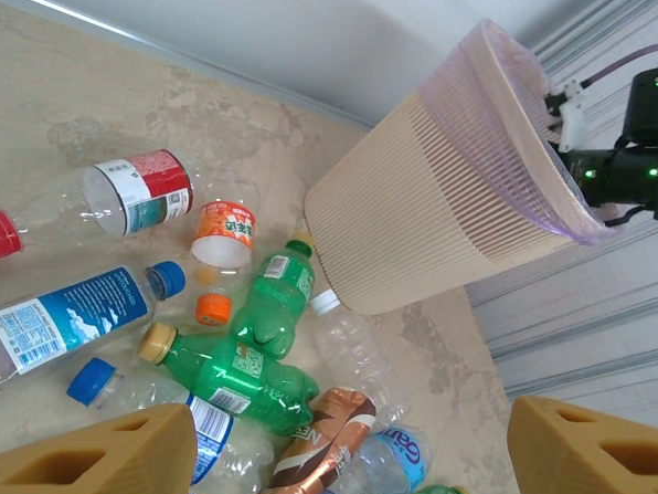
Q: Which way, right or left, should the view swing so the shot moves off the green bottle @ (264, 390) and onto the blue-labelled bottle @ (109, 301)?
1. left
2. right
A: 1
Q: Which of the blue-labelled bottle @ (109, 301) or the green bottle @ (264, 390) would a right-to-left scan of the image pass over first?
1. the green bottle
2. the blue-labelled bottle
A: 1
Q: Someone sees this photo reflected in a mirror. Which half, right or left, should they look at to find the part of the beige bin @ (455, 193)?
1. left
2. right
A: 1
